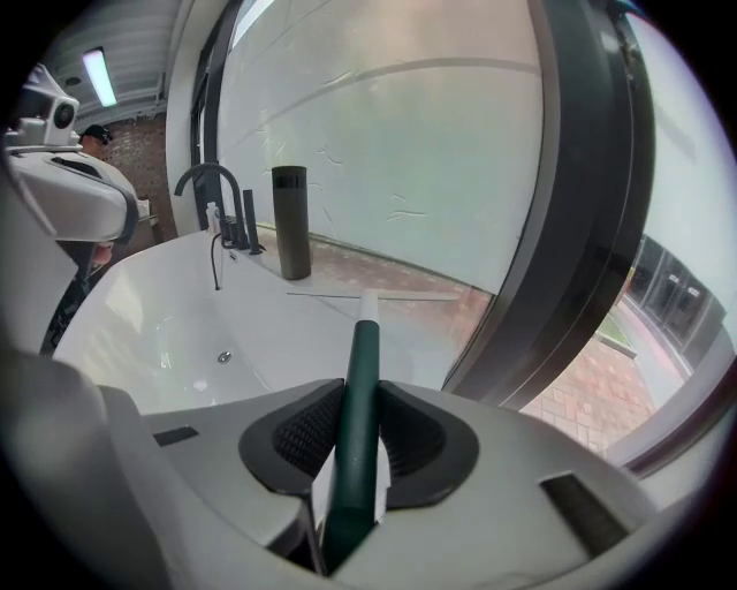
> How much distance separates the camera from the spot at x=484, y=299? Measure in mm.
Around 322mm.
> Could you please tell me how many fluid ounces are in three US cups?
There are 24 US fluid ounces in three US cups.
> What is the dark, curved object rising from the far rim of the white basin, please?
It appears to be a dark faucet with a curved spout.
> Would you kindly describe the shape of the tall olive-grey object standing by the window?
A tall, upright cylinder.
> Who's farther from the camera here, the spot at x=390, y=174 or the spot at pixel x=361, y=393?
The spot at x=390, y=174.
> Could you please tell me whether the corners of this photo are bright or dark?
The corners of the photo are dark, with black areas around the rounded view.
